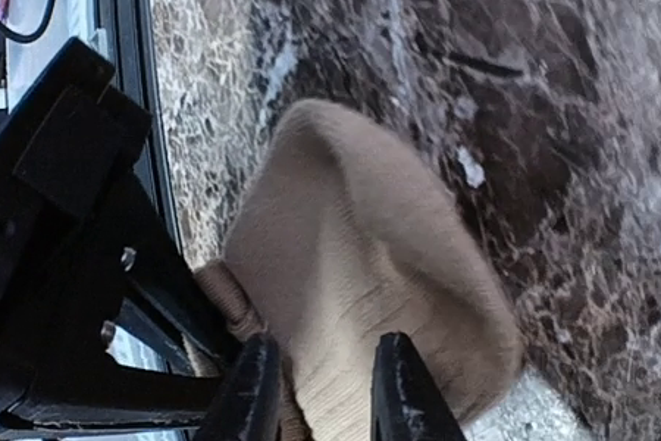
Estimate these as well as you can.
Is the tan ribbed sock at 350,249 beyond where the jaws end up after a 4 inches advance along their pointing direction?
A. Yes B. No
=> B
